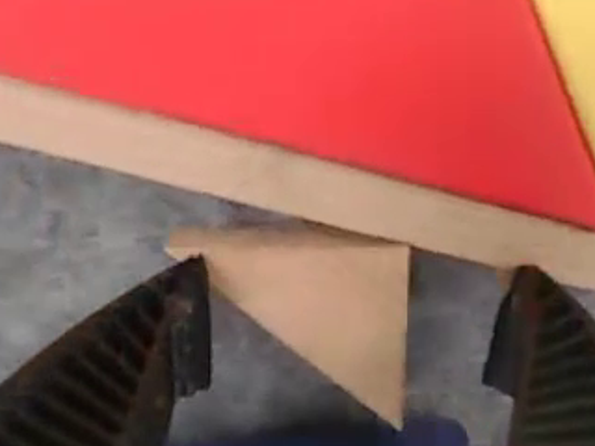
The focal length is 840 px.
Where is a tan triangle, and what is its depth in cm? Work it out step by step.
Position in the image: (326, 305)
Opposite edges: (278, 339), (359, 234)
Span in the image = √((359 - 278)² + (339 - 234)²) = 133 px
Real span ≈ 2.0 cm
Distance from the camera = focal length · real span / span in the image = 840 · 2.0 / 133 = 12.6 cm
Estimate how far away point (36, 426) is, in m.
0.091
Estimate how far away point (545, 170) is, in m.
0.113
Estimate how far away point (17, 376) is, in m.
0.098
